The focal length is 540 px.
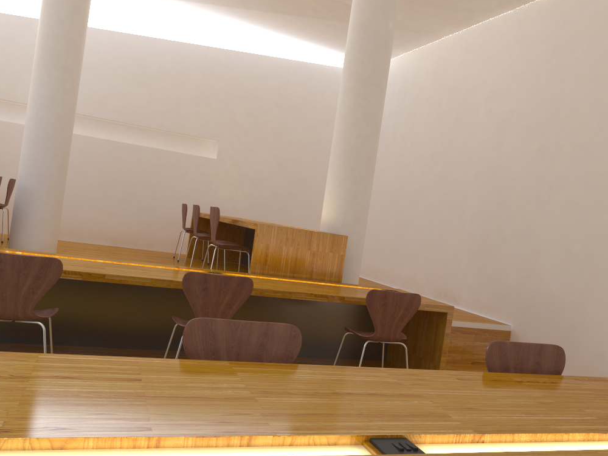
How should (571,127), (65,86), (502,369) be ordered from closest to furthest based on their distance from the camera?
(502,369), (571,127), (65,86)

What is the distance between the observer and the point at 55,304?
11.7 feet

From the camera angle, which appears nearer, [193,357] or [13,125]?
[193,357]

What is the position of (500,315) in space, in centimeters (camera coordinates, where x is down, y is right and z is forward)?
(83, 187, 511)

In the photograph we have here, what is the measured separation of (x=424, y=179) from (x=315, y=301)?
9.97 feet

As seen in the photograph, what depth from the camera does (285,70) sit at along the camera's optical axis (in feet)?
25.8

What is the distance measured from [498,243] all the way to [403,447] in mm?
4488

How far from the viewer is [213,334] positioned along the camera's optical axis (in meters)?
1.69

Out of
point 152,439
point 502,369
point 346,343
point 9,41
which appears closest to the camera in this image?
point 152,439

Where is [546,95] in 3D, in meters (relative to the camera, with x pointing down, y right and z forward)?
(-1.21, 2.22, 4.93)

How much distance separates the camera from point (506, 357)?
80.7 inches

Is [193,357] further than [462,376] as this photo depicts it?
No

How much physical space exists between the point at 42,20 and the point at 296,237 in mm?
3295

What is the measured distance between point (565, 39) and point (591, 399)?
407cm

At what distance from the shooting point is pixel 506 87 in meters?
5.45

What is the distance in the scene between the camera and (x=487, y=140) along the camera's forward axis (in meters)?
5.61

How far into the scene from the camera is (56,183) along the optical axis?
17.1 ft

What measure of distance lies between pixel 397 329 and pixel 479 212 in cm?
265

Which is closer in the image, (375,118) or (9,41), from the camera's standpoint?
(375,118)

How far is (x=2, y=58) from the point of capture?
661 centimetres

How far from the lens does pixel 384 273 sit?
23.8 ft

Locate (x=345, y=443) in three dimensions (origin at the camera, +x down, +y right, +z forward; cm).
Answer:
(45, 9, 113)

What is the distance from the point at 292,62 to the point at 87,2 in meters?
3.28
